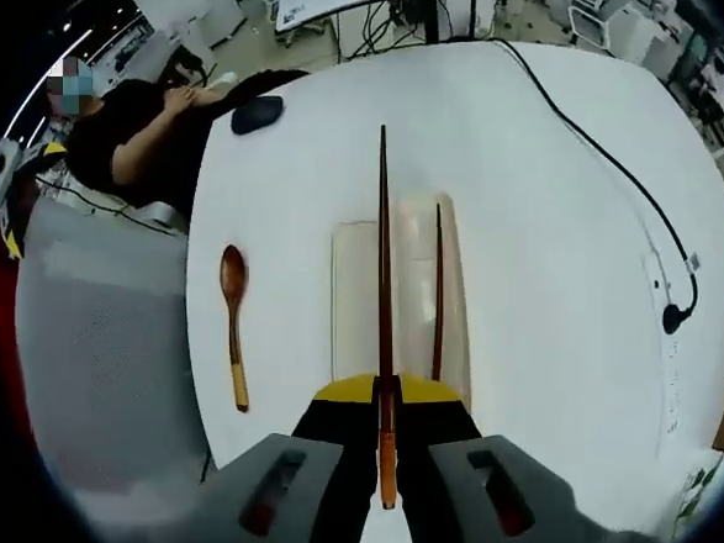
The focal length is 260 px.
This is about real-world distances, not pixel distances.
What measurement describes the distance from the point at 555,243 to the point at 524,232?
36 mm

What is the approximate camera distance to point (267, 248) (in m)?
0.275

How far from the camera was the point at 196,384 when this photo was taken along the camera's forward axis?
256 millimetres

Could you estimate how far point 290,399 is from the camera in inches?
8.96

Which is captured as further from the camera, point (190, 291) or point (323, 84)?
point (323, 84)

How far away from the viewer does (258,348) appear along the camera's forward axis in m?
0.248

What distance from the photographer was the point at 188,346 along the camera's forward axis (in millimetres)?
295

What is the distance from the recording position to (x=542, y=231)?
21.0 centimetres

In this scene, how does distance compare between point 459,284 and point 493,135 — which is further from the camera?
point 493,135

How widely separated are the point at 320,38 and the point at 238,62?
1080mm

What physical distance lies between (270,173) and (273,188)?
0.026m

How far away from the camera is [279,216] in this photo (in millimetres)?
282

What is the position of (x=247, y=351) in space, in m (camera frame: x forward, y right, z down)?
(0.250, -0.123, 0.085)

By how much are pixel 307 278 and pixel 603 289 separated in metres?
0.306

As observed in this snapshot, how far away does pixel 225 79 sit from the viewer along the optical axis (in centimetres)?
64.1

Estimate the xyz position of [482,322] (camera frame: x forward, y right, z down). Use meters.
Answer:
(0.206, 0.104, 0.045)

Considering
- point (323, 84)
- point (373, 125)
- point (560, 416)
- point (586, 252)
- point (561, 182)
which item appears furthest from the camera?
point (323, 84)

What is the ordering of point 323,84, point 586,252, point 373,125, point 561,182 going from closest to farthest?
point 586,252, point 561,182, point 373,125, point 323,84

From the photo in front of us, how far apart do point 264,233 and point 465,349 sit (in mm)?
238

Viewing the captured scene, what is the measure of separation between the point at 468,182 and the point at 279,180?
8.63 inches

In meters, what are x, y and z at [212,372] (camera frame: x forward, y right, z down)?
(0.255, -0.177, 0.119)

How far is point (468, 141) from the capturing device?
252mm

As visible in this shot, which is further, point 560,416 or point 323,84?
point 323,84
